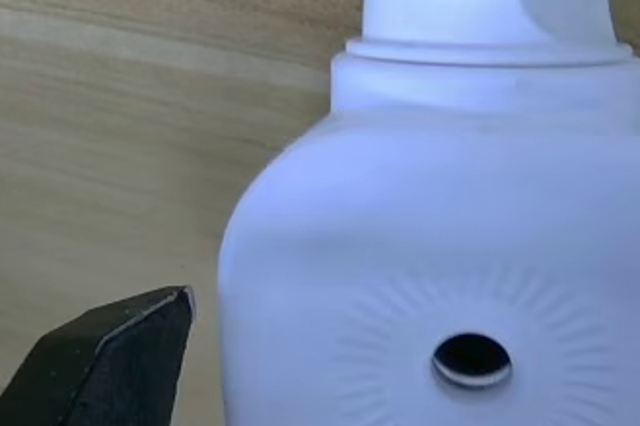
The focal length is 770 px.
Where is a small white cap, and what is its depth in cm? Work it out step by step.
Position in the image: (514, 0)
Endpoints: (364, 0), (607, 0)
Size in pixels = 607 - 364 = 243 px
True size ≈ 2.6 cm
Depth = focal length * true size / size in pixels = 770 * 2.6 / 243 = 8.2 cm
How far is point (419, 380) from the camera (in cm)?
8.3
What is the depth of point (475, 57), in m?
0.08
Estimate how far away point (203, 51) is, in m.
0.12
